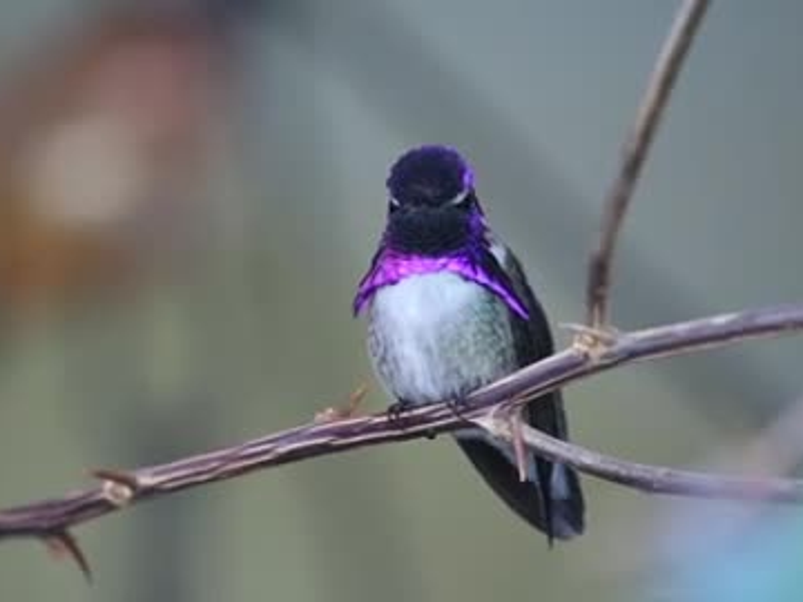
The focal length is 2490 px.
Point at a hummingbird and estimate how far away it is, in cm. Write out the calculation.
Location: (460, 324)
Endpoints: (398, 159), (549, 542)
Apparent size = √((549 − 398)² + (542 − 159)²) = 412 px
Actual size ≈ 7.7 cm
Depth = focal length × actual size ÷ apparent size = 2490 × 7.7 ÷ 412 = 46.5 cm
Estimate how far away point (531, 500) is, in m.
0.469
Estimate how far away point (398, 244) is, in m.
0.449
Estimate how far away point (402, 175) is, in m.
0.438
